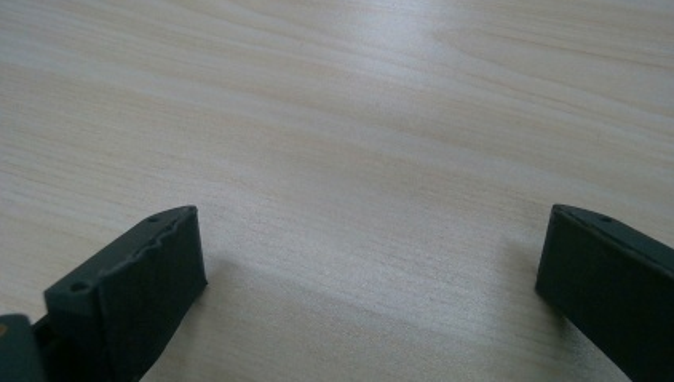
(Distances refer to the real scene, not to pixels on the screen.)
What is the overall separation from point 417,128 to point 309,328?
0.251 feet

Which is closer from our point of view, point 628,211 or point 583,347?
point 583,347

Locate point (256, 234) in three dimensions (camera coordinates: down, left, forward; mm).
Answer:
(13, 25, 108)

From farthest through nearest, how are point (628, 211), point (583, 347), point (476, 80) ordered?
point (476, 80) > point (628, 211) > point (583, 347)

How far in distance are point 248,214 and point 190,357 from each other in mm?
43

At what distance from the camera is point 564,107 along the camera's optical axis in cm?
13.0

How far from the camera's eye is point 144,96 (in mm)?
132

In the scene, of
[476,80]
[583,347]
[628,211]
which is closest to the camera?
[583,347]

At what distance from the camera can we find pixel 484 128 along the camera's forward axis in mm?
125

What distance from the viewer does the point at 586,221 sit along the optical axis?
7.1 centimetres

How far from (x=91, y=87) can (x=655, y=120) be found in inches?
8.41

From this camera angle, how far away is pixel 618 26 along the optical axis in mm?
149

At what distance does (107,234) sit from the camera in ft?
0.35

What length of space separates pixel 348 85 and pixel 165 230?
0.294 ft

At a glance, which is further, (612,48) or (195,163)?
(612,48)

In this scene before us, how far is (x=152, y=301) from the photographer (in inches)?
2.53

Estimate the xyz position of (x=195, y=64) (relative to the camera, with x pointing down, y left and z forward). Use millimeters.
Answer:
(-51, 57, 139)

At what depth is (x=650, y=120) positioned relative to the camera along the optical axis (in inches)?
5.01

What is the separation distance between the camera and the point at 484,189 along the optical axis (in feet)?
0.38

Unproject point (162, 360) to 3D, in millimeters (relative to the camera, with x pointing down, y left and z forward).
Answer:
(45, 47, 92)

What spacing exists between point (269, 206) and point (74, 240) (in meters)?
0.06

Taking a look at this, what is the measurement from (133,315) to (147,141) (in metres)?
0.08

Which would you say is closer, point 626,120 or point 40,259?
point 40,259
